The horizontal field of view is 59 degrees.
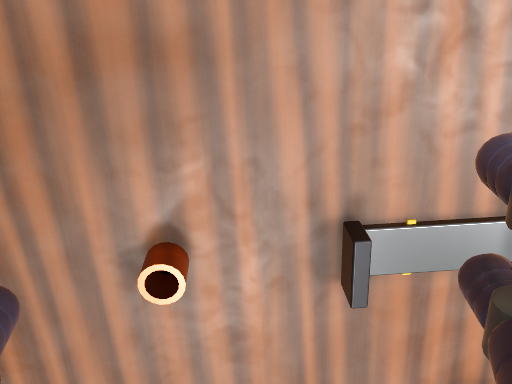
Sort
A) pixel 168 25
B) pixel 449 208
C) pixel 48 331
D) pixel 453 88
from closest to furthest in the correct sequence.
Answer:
pixel 168 25 → pixel 453 88 → pixel 449 208 → pixel 48 331

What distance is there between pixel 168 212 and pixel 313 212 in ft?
0.377

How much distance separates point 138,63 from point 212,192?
4.25 inches

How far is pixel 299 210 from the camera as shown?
36.1cm

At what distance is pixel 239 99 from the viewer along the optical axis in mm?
325

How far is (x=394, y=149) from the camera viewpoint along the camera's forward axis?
346mm

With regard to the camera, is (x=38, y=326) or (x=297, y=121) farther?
(x=38, y=326)

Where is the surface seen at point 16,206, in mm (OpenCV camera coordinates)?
(-183, 11, 346)

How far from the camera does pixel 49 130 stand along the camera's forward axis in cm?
32.6

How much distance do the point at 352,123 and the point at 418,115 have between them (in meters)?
0.050

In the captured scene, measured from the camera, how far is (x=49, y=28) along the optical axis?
30.0cm

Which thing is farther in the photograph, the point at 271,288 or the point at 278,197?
the point at 271,288

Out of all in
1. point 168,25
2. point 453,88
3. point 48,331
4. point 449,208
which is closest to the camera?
point 168,25

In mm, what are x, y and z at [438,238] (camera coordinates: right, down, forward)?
(148, 38, 368)

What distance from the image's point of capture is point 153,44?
0.307 m

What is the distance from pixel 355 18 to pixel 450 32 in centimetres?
6.8

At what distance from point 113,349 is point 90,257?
95 mm

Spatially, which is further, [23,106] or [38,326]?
[38,326]

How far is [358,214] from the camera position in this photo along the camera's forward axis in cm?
36.5

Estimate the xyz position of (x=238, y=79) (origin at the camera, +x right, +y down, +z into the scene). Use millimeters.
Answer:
(-12, -79, 319)

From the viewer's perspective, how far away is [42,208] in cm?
34.8

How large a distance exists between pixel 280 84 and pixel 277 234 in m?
0.120

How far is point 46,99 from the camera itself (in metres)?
0.317
